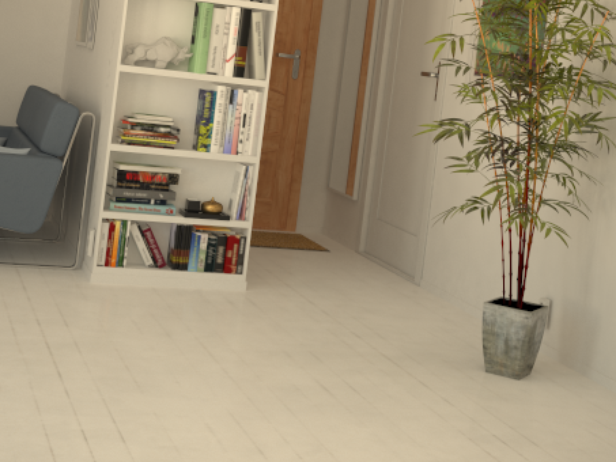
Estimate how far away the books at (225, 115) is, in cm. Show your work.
Opposite edges: (230, 87), (219, 153)
Physical size ≈ 31.3 cm
Size in pixels = √((230 − 219)² + (153 − 87)²) = 67 px
Focal length ≈ 1210 px
Distance from the camera = focal length × physical size ÷ size in pixels = 1210 × 31.3 ÷ 67 = 565.3 cm
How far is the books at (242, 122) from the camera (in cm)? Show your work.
Opposite edges: (247, 89), (240, 154)
Physical size ≈ 30.3 cm
Size in pixels = √((247 − 240)² + (154 − 89)²) = 65 px
Distance from the camera = focal length × physical size ÷ size in pixels = 1210 × 30.3 ÷ 65 = 564.0 cm
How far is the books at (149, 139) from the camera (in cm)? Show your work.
Opposite edges: (120, 139), (178, 141)
Physical size ≈ 26.7 cm
Size in pixels = √((178 − 120)² + (141 − 139)²) = 58 px
Distance from the camera = focal length × physical size ÷ size in pixels = 1210 × 26.7 ÷ 58 = 557.0 cm
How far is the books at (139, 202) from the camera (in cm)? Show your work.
Opposite edges: (110, 202), (169, 205)
Physical size ≈ 27.3 cm
Size in pixels = √((169 − 110)² + (205 − 202)²) = 59 px
Distance from the camera = focal length × physical size ÷ size in pixels = 1210 × 27.3 ÷ 59 = 559.9 cm
